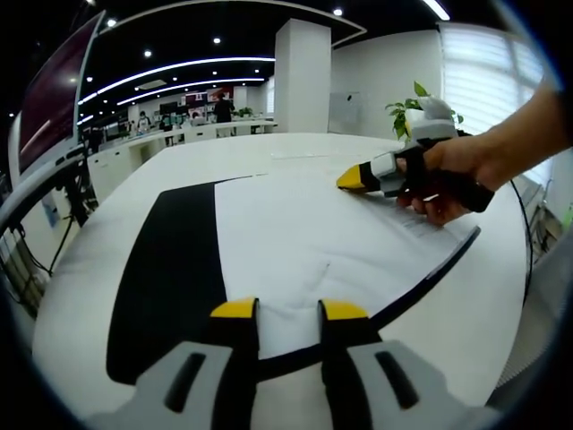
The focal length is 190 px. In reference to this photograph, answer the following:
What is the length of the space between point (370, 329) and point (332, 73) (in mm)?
4431

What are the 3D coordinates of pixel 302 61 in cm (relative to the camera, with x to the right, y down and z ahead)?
(19.8, -228.0, 211.3)

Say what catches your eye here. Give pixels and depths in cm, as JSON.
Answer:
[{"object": "blank page", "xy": [295, 224], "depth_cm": 20.2}]

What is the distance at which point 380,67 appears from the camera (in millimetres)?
2118

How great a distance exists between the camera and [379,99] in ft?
7.78

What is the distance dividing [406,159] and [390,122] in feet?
9.50

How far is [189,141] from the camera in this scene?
1.87 metres

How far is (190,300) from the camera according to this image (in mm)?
118

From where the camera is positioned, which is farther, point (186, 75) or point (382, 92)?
point (186, 75)

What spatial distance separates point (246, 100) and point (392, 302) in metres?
7.36

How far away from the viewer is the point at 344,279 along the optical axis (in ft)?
0.45

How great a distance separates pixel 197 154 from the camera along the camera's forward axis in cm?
56.5

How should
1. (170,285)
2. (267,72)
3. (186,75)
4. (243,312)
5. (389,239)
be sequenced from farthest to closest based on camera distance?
1. (267,72)
2. (186,75)
3. (389,239)
4. (170,285)
5. (243,312)

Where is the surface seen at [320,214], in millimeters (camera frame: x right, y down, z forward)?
(37, 0, 219)

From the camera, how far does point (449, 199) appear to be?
0.512ft

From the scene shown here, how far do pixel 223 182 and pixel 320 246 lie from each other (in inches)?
8.85

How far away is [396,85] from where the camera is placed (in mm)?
1997

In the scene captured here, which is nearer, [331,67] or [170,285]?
[170,285]
